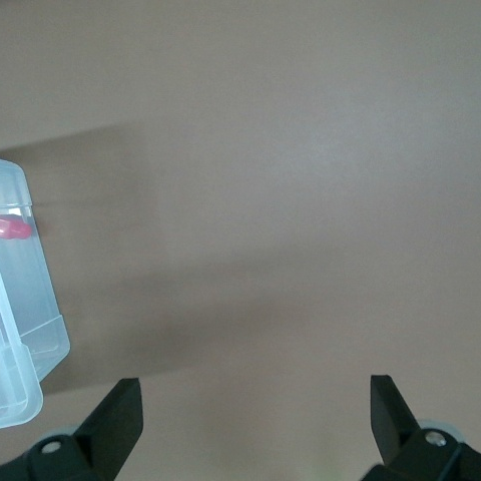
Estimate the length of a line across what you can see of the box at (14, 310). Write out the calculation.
Real size ≈ 38.9 cm
Opposite edges: (14, 164), (14, 424)
Size in pixels = 424 - 164 = 260 px
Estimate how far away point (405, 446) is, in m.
0.107
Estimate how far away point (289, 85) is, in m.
0.611
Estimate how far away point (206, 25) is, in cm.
60.3
